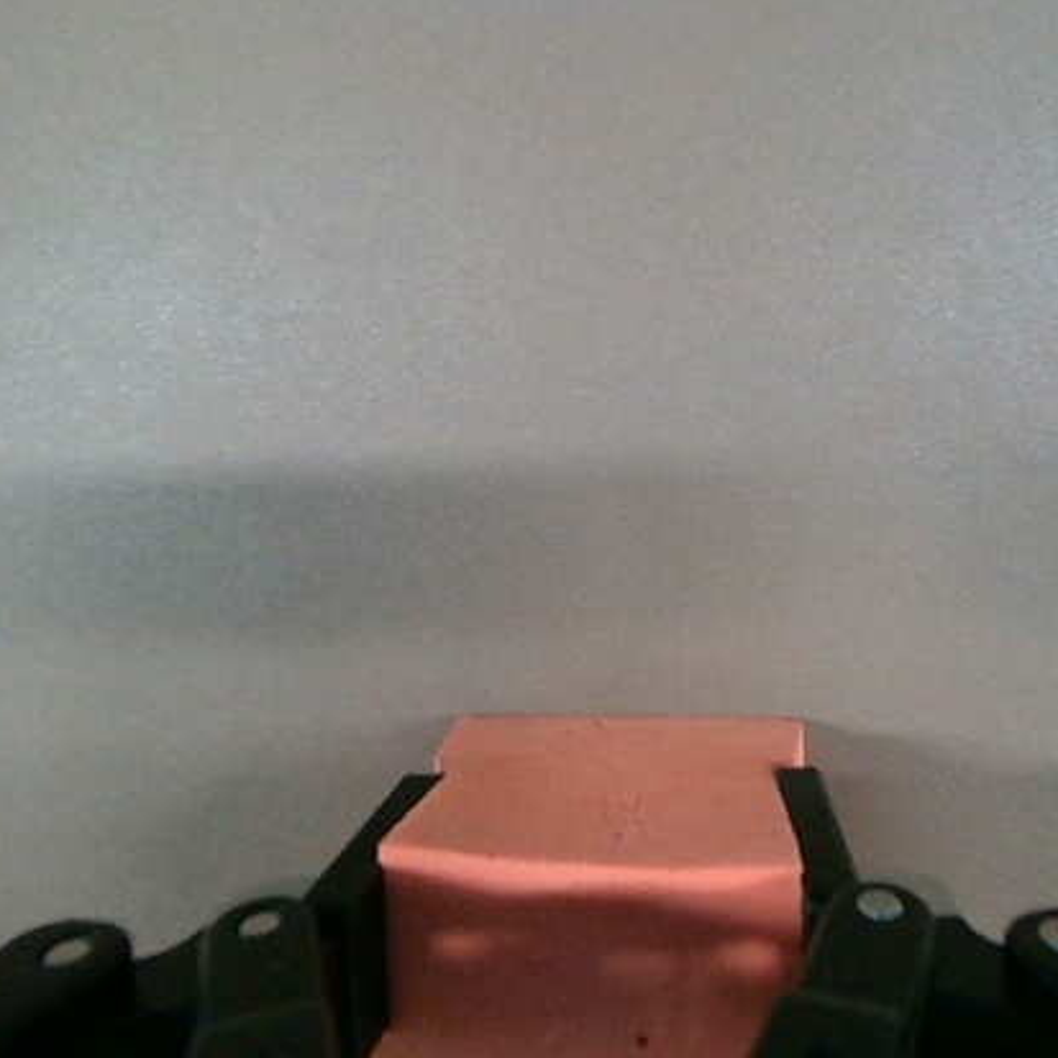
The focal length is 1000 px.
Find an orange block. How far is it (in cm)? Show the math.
Location: (593, 890)
Edges: (385, 887), (800, 887)
Apparent span = 800 - 385 = 415 px
True span ~ 5.1 cm
Depth = focal length * true span / apparent span = 1000 * 5.1 / 415 = 12.3 cm
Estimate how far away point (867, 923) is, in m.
0.110
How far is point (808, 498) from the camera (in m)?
0.171
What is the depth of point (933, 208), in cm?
16.8
